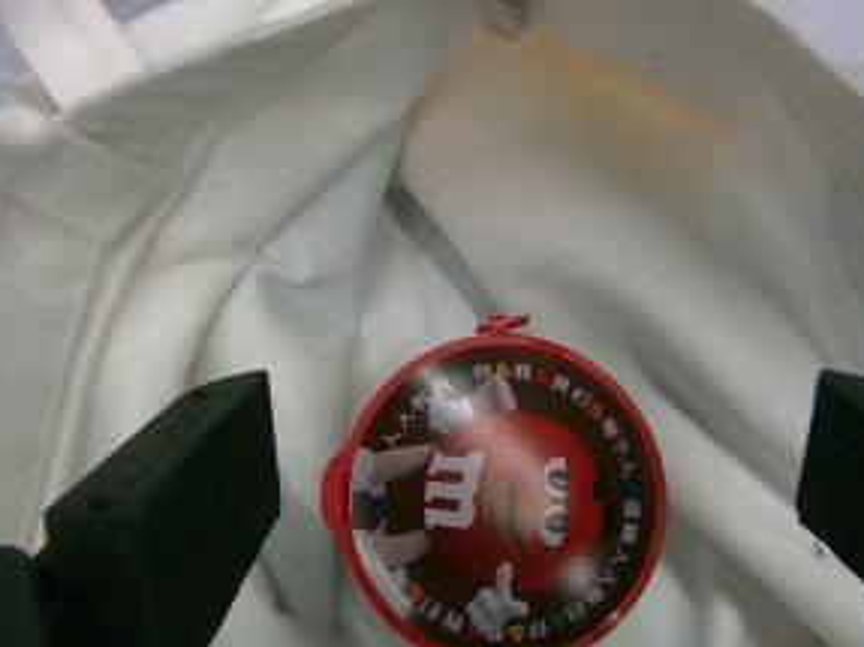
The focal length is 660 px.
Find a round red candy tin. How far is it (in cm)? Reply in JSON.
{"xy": [495, 486], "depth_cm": 12.3}
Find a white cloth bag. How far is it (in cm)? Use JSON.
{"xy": [603, 170], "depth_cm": 17.1}
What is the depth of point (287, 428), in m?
0.17
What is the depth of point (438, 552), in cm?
12.0
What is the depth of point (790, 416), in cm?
15.5
